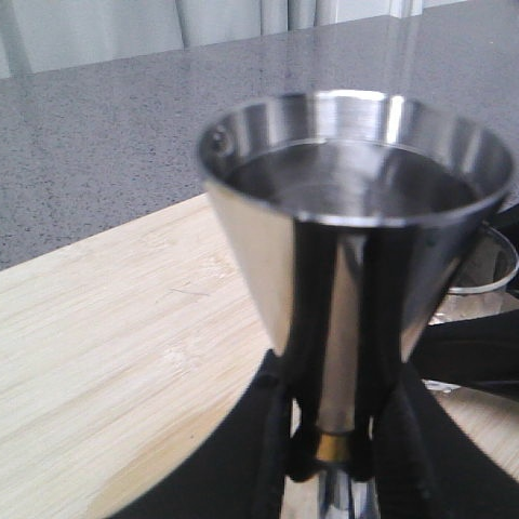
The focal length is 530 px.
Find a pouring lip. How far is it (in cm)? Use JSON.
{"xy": [439, 218], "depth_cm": 6.4}
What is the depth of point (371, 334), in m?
0.077
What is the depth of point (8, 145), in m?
0.410
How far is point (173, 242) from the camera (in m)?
0.298
